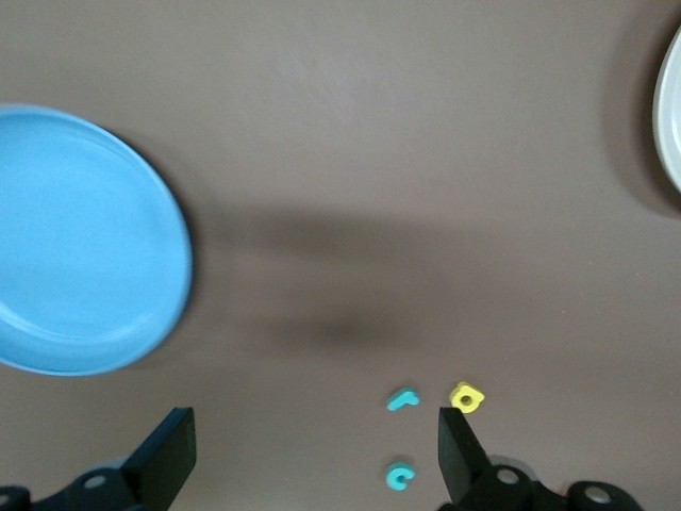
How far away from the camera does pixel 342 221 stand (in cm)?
32.3

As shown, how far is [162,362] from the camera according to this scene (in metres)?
0.347

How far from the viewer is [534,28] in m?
0.293

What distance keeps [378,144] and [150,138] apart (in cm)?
16.8

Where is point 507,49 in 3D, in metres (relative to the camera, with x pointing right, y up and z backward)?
(0.118, 0.153, -0.296)

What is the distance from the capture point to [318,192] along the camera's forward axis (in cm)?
31.7

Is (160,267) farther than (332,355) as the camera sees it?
No

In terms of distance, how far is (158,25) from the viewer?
28.3cm

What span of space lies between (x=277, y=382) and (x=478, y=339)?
0.583 feet

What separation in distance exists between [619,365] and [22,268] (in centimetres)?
50.8

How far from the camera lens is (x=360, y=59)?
0.294 metres

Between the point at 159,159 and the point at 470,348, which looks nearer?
the point at 159,159

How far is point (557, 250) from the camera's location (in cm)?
33.7

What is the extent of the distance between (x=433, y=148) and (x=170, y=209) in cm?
19.9

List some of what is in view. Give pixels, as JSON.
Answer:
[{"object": "cream-white plate", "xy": [670, 108]}]

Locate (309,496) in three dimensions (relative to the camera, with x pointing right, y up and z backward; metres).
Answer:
(-0.033, -0.224, -0.389)

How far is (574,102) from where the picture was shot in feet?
1.009

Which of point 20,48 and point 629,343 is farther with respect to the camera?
point 629,343
